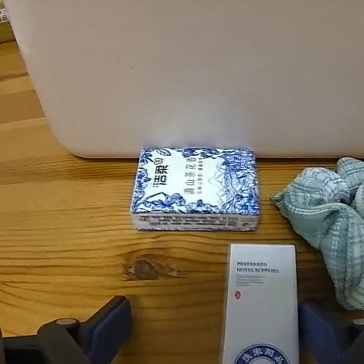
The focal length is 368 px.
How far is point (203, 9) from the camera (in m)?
0.137
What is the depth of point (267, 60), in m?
0.159
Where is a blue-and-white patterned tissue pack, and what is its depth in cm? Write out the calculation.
Location: (196, 189)
Edges: (134, 189), (258, 189)
Size in pixels = 258 − 134 = 124 px
Actual size ≈ 6.3 cm
Depth = focal length × actual size ÷ size in pixels = 368 × 6.3 ÷ 124 = 18.7 cm
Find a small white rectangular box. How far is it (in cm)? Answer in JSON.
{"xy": [262, 309], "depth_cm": 15.0}
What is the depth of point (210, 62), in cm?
16.0
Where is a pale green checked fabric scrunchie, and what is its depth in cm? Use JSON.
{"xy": [360, 230], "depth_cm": 15.1}
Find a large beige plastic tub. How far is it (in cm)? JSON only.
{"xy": [254, 58], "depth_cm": 15.8}
